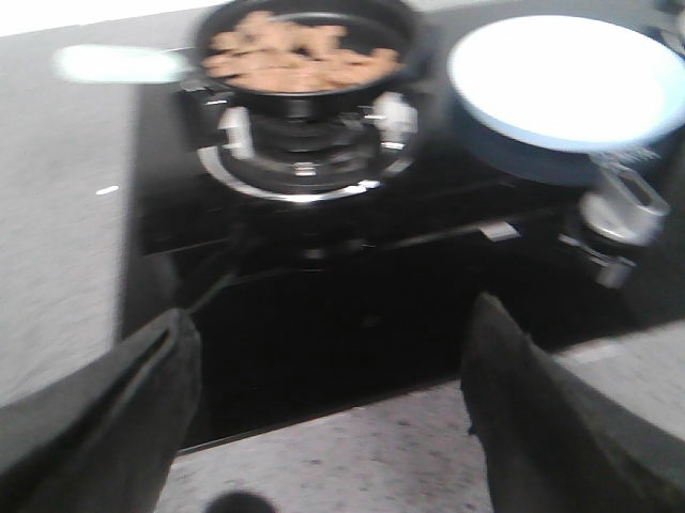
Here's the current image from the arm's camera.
(1) How far off is point column 524, row 105 from whoever took this picture (cm)?
Solution: 43.0
(2) Measure the straight-line distance from point column 573, row 497 to point column 524, row 105. In cm, please.
Solution: 40.0
(3) Which is nearer to us in this shot, point column 524, row 392 or point column 286, row 345?
Solution: point column 524, row 392
